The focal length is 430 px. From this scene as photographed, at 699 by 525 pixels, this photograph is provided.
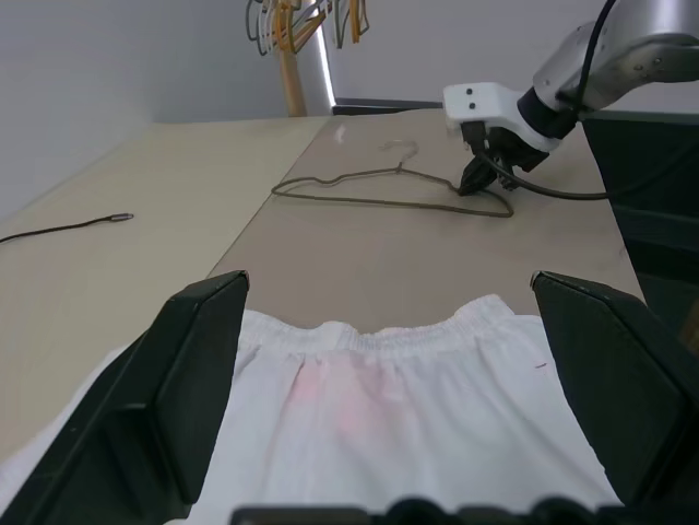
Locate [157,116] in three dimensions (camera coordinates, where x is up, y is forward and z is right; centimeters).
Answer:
(30.9, 91.6, -40.3)

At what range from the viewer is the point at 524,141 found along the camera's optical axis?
16.19 inches

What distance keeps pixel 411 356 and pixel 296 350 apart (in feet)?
0.288

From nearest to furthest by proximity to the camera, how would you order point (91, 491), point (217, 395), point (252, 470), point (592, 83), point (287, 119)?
point (91, 491) → point (217, 395) → point (252, 470) → point (592, 83) → point (287, 119)

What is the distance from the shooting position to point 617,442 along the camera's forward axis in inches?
2.85

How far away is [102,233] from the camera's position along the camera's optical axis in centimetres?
57.5

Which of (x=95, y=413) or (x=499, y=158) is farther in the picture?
(x=499, y=158)

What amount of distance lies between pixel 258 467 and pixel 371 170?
1.365ft

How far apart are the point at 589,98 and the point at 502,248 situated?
0.474 ft

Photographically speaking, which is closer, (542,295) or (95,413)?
(95,413)

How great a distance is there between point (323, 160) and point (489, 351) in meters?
0.421

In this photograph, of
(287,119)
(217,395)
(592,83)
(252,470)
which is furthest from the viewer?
(287,119)

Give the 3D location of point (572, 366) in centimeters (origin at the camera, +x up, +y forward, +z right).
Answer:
(-2.2, 8.7, 4.6)

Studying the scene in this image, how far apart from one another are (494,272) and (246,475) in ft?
0.820

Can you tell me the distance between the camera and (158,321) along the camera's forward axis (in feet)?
0.240

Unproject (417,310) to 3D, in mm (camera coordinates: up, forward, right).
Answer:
(-39, 352, 57)

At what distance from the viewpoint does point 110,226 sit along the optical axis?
1.922ft

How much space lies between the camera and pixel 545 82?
14.89 inches

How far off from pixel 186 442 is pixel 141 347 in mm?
17

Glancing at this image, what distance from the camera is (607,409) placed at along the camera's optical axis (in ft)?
0.246

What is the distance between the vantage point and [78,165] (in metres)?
0.751

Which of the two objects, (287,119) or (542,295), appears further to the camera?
(287,119)

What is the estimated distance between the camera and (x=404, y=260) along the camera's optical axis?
0.409m
